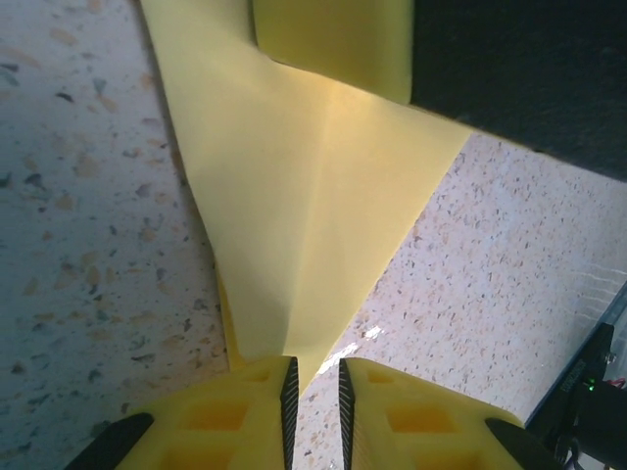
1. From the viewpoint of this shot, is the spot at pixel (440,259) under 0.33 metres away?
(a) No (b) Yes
b
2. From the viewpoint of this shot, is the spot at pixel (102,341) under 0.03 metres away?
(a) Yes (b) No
b
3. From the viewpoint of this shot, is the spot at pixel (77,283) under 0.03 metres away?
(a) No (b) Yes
a
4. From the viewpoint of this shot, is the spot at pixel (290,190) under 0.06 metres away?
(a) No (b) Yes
a
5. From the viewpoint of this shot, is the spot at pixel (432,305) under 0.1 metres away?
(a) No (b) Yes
a
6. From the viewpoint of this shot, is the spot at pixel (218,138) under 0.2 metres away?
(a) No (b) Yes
b
